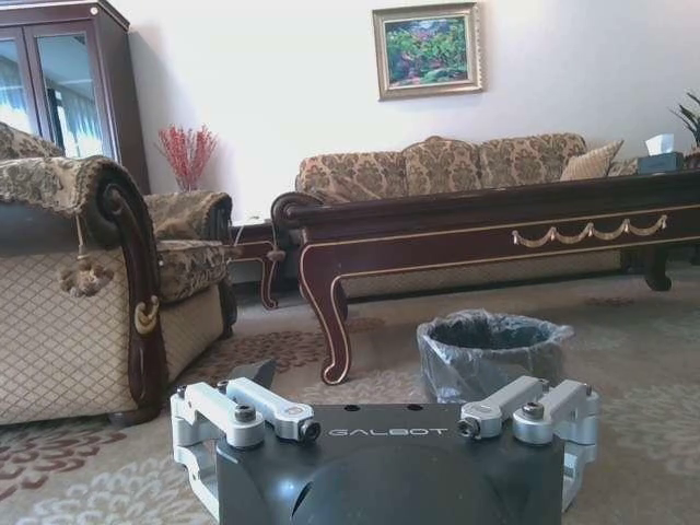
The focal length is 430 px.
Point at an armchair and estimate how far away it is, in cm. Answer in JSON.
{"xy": [98, 336], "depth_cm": 103.4}
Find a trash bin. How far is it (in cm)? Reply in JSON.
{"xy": [475, 350], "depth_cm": 59.9}
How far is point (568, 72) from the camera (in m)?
3.232
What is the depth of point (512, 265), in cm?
238.1
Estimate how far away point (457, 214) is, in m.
1.190
